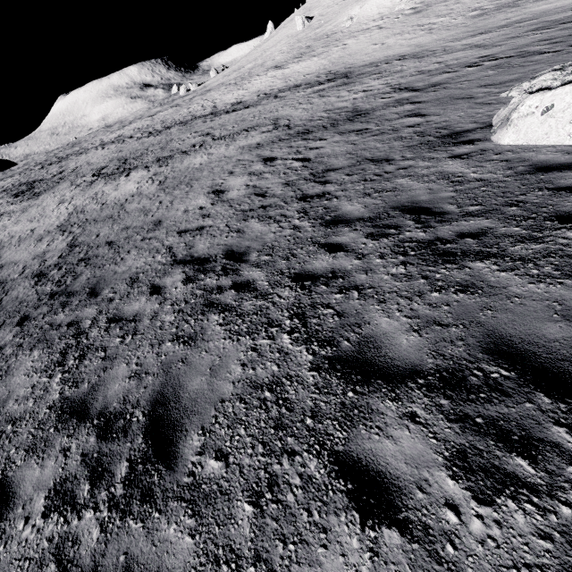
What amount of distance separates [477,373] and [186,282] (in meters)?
5.54

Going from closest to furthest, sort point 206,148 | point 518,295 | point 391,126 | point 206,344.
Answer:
point 518,295
point 206,344
point 391,126
point 206,148

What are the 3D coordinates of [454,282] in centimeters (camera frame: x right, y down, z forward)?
(228, -4, 387)

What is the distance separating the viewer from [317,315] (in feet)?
13.6

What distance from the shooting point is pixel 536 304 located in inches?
126

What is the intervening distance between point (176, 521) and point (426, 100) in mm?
16163

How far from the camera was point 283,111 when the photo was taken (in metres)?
21.3

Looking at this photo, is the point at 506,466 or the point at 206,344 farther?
the point at 206,344

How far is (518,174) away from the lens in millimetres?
5801

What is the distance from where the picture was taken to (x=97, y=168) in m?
28.0

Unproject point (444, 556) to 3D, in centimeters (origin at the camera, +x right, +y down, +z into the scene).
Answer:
(104, 178, 188)

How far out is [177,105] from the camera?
59.7 m

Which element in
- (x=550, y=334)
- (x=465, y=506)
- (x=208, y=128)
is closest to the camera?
(x=465, y=506)

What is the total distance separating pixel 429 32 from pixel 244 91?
912 inches

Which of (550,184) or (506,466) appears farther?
(550,184)

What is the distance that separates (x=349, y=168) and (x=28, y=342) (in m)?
9.79

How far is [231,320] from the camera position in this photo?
4727mm

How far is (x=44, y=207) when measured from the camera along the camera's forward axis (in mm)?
20703

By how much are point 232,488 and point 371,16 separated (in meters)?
56.9

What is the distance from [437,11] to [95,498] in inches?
1917

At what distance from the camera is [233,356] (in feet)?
13.2

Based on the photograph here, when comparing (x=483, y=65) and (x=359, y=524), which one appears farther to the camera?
(x=483, y=65)

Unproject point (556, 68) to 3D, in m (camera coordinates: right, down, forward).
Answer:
(9.56, -7.70, 10.12)
